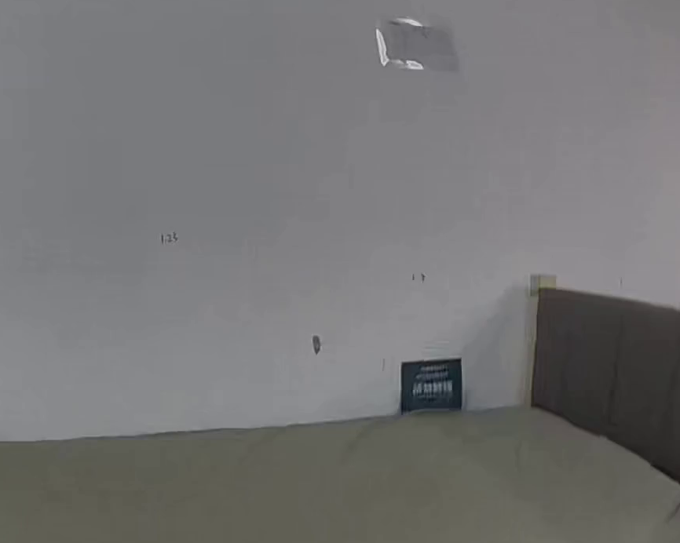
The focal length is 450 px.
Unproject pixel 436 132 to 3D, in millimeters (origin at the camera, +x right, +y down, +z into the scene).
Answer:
(259, -373, 1161)

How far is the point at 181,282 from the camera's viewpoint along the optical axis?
101.2cm

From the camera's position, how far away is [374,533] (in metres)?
0.54

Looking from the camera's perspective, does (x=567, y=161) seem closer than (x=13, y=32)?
No

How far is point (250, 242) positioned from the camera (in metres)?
1.05

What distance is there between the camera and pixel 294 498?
644 mm

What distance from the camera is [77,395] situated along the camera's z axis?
94.2 cm

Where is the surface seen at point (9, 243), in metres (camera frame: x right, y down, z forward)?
(-0.800, -0.118, 0.907)

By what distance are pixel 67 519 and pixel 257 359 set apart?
1.954 feet

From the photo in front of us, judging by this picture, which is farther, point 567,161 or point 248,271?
point 567,161

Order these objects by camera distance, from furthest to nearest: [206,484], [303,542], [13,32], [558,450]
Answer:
[13,32] → [558,450] → [206,484] → [303,542]

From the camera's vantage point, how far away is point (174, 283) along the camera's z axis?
39.64 inches

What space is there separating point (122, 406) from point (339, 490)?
622mm

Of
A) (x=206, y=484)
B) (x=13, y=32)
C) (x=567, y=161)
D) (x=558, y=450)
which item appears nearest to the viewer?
(x=206, y=484)

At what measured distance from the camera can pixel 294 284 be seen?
1075mm

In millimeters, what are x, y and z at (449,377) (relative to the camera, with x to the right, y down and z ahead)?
(301, 272, 1168)

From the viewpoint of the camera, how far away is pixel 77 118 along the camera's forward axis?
0.95 meters

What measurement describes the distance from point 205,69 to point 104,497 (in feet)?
3.23

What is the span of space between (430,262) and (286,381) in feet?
1.57

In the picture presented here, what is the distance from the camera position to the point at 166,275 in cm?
100.3

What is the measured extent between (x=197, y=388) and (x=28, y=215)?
0.62m

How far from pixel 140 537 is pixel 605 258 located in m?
1.45

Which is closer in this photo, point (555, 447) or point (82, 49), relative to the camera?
point (555, 447)
